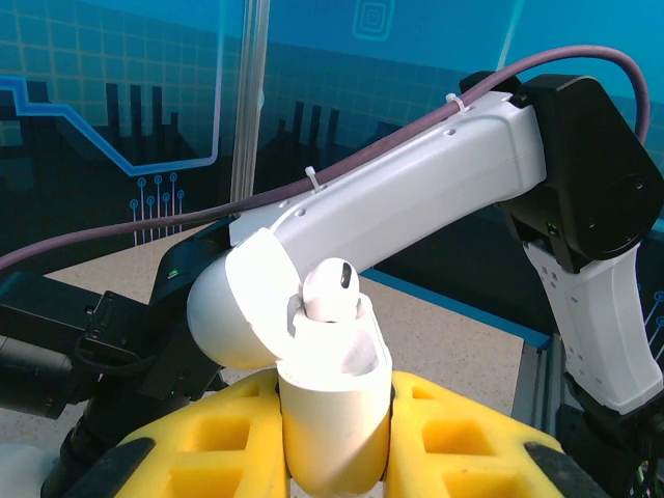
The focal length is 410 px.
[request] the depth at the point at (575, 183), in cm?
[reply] Roughly 22.4 cm.
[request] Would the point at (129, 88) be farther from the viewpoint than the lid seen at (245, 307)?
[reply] Yes.
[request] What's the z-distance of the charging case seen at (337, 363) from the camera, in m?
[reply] Roughly 0.074 m.
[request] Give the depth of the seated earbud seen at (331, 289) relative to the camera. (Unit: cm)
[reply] Roughly 9.6 cm.
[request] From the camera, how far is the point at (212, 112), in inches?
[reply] Roughly 33.3 in.
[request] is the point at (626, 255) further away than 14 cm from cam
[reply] Yes.
